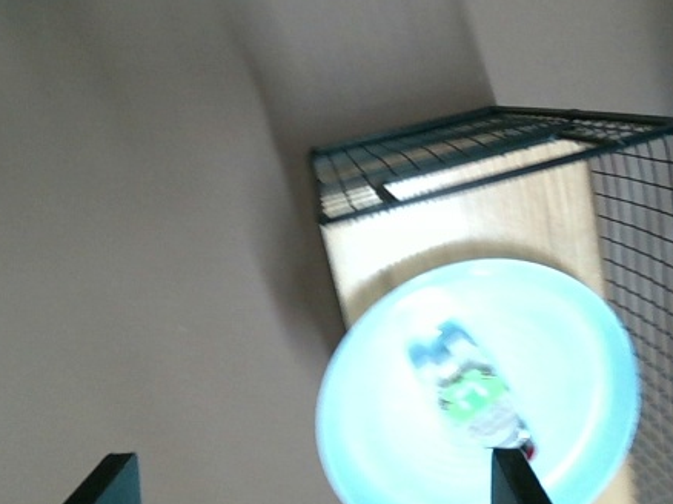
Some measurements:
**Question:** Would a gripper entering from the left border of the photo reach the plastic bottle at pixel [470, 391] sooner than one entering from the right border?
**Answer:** No

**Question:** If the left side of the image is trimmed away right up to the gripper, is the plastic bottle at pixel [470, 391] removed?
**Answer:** No

